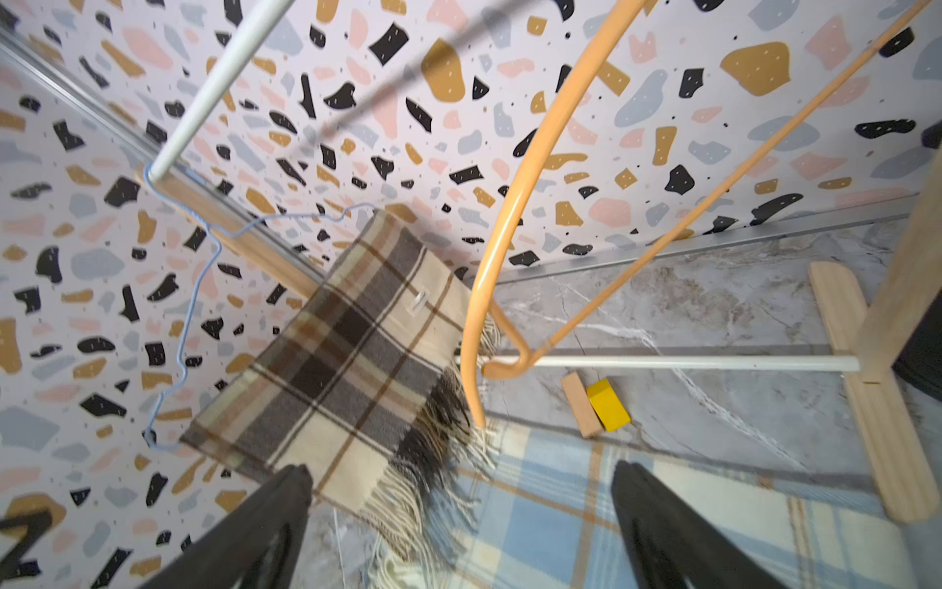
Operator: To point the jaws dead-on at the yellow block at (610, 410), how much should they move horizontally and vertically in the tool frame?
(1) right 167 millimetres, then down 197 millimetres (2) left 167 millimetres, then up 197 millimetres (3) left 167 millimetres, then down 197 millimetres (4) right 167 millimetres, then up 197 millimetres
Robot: 1
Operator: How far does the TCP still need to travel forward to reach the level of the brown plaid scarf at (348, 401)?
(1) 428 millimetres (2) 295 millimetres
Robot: 2
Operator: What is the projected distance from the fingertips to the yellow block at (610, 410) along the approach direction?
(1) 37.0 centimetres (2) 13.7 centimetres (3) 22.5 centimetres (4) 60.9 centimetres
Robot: 3
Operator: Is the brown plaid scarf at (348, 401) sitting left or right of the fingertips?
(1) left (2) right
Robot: 1
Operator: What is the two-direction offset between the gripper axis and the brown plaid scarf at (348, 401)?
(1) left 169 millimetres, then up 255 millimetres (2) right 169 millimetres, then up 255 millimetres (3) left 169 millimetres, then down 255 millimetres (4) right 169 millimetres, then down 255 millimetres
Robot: 3
